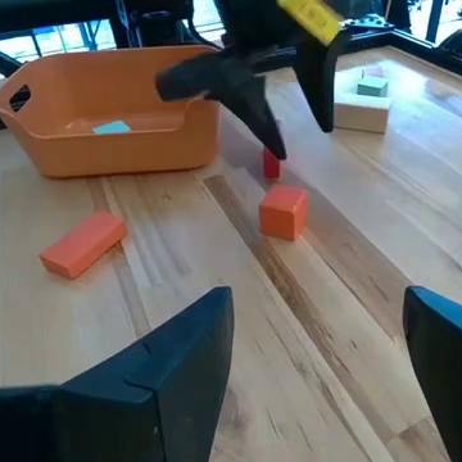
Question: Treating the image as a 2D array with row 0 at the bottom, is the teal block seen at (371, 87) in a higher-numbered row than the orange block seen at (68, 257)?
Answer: yes

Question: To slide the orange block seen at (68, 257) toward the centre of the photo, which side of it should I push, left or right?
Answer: left

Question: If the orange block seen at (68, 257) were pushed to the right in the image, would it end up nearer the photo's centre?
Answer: yes

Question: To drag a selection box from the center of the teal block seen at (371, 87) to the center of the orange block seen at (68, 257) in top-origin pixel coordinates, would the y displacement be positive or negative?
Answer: positive

